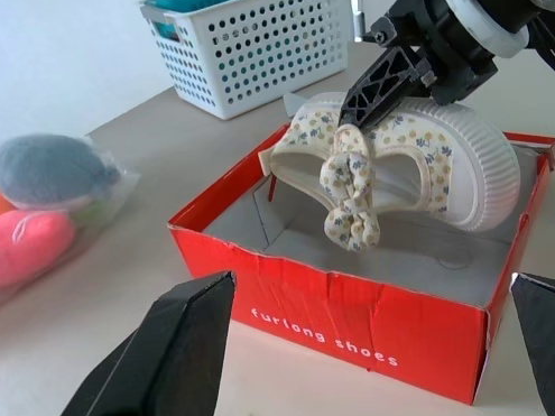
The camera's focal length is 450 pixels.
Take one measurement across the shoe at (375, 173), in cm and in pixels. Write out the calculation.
Real size ≈ 16.4 cm
Opposite edges: (263, 166), (519, 183)
Size in pixels = √((519 − 263)² + (183 − 166)²) = 257 px
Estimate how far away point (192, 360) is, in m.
0.074
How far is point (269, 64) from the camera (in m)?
0.567
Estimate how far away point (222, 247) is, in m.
0.253
